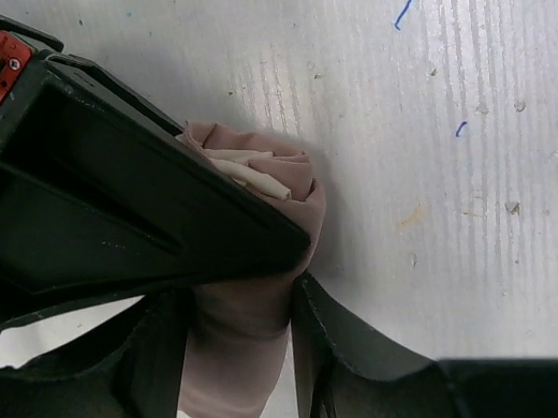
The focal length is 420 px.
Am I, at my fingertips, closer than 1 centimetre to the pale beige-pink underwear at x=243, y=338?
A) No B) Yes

A

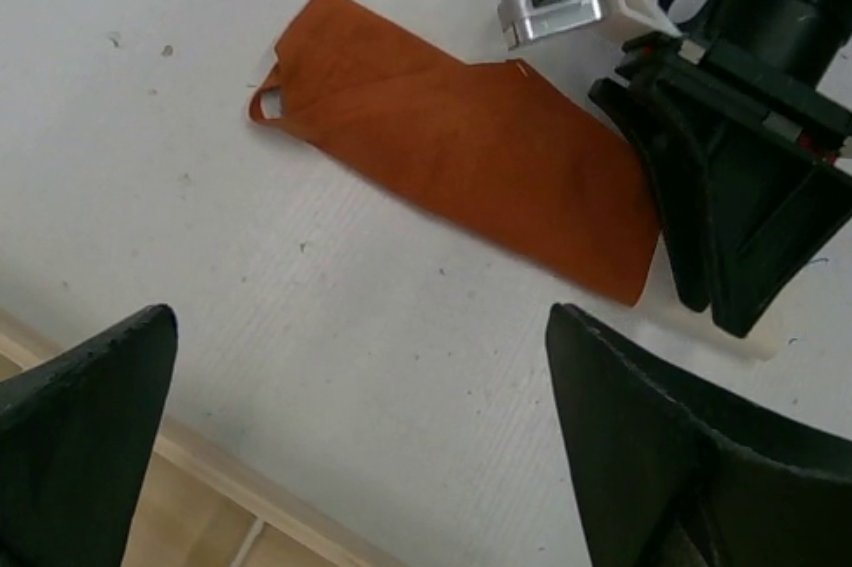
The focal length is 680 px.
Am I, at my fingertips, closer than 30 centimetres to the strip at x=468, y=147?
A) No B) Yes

B

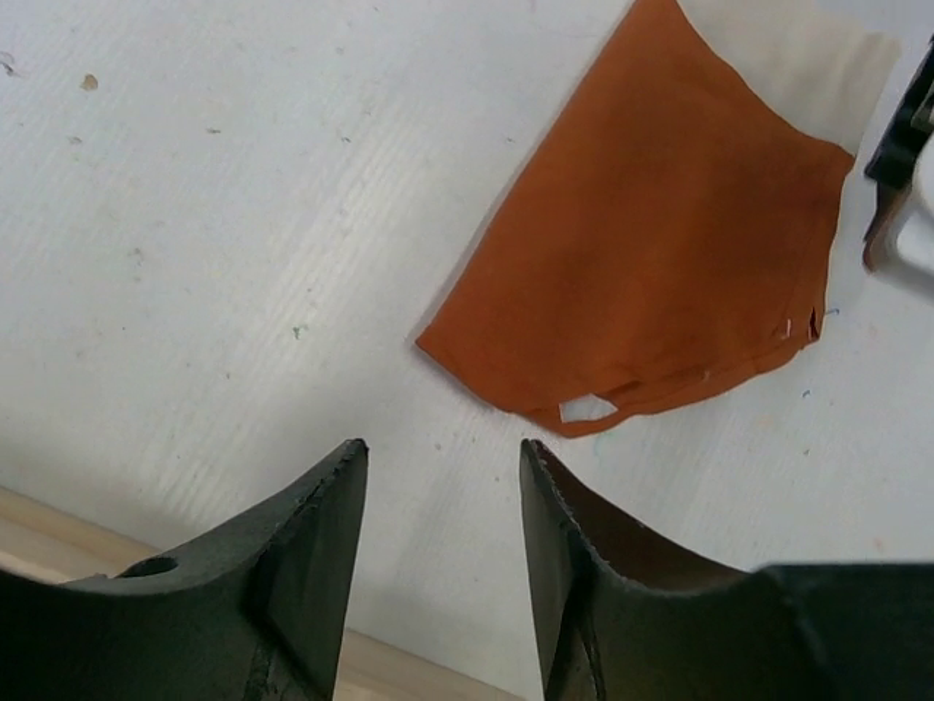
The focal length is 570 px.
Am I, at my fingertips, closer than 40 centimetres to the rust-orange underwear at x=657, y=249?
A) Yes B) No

A

